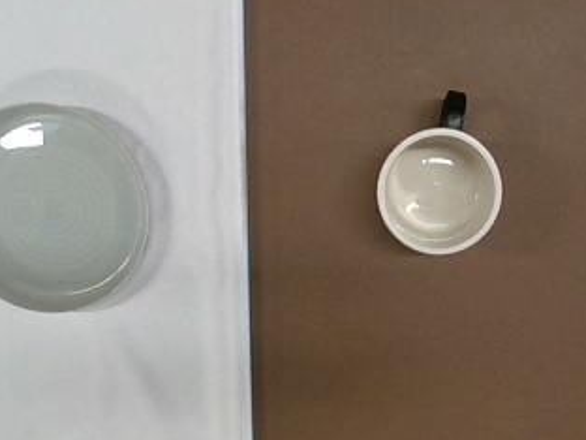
<question>Let me know the depth of point x=509, y=147.</question>
<answer>61.7 centimetres</answer>
<question>Where along the depth axis is point x=10, y=128, counting from the camera?</question>
<answer>68.2 centimetres</answer>
<question>I'd like the distance from the camera to the white mug. Write missing for anything that's not in the picture.</question>
<answer>62.6 centimetres</answer>
